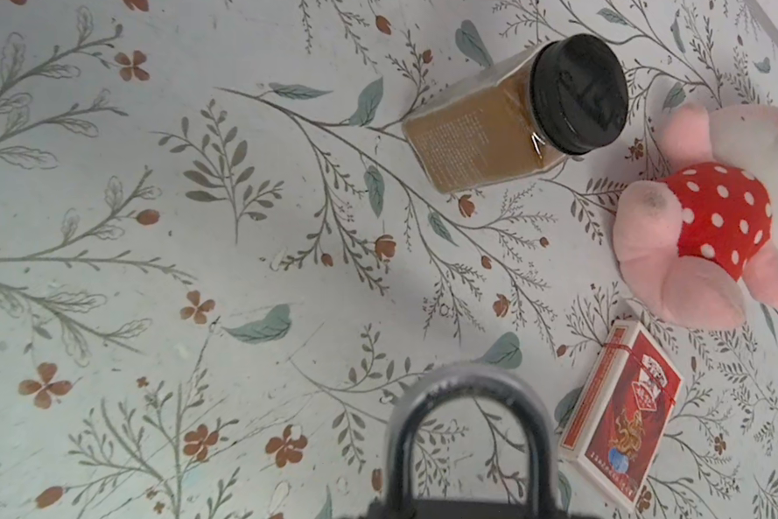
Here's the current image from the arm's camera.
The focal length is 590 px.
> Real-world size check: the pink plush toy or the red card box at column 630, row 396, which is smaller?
the red card box
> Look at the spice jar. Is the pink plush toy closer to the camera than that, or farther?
farther
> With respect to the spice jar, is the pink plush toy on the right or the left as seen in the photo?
right
